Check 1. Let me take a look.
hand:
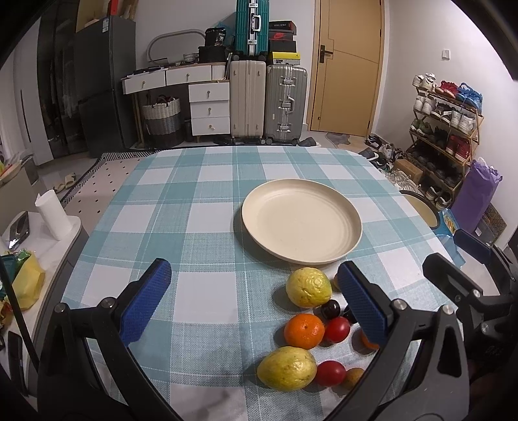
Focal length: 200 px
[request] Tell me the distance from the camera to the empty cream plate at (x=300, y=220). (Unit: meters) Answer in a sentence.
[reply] The empty cream plate at (x=300, y=220) is at a depth of 0.3 meters.
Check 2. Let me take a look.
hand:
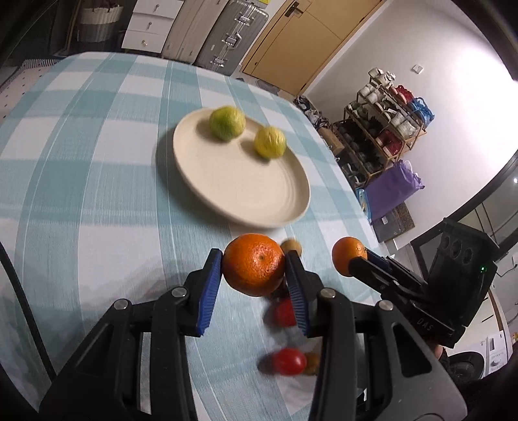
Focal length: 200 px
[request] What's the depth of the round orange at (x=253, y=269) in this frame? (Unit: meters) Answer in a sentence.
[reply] The round orange at (x=253, y=269) lies at roughly 0.1 meters from the camera.
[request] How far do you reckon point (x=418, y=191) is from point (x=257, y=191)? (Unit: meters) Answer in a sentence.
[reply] The distance of point (x=418, y=191) from point (x=257, y=191) is about 1.8 meters.
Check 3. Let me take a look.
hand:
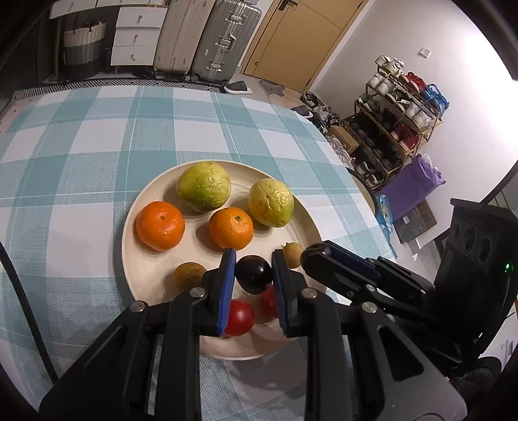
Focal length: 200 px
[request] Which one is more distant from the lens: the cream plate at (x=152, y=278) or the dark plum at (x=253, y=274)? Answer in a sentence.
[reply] Looking at the cream plate at (x=152, y=278) and the dark plum at (x=253, y=274), the one further back is the cream plate.
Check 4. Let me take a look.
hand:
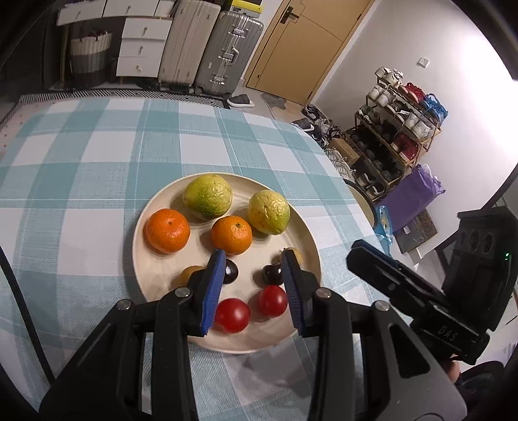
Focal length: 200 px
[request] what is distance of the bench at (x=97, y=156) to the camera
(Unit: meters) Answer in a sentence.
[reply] From where the picture was taken, the bench at (x=97, y=156) is about 0.2 meters away.
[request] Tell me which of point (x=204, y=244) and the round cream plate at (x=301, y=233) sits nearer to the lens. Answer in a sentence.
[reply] For point (x=204, y=244) versus the round cream plate at (x=301, y=233), closer to the camera is point (x=204, y=244).
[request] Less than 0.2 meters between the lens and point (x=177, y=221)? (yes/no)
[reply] yes
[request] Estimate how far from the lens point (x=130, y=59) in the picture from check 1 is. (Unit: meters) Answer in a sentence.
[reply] By my estimate, point (x=130, y=59) in the picture from check 1 is 1.5 meters from the camera.
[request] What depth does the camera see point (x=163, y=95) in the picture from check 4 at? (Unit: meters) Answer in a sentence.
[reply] Looking through the camera, point (x=163, y=95) in the picture from check 4 is about 1.4 meters away.
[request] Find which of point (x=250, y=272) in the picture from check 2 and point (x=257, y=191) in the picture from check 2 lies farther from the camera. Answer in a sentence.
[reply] Between point (x=250, y=272) in the picture from check 2 and point (x=257, y=191) in the picture from check 2, the object deeper in the scene is point (x=257, y=191) in the picture from check 2.
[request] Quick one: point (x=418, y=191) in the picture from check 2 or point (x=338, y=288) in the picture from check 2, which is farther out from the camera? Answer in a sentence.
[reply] Of point (x=338, y=288) in the picture from check 2 and point (x=418, y=191) in the picture from check 2, the camera is farther from point (x=418, y=191) in the picture from check 2.
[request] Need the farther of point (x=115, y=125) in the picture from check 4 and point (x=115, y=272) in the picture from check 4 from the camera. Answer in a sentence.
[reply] For point (x=115, y=125) in the picture from check 4 versus point (x=115, y=272) in the picture from check 4, the deeper object is point (x=115, y=125) in the picture from check 4.
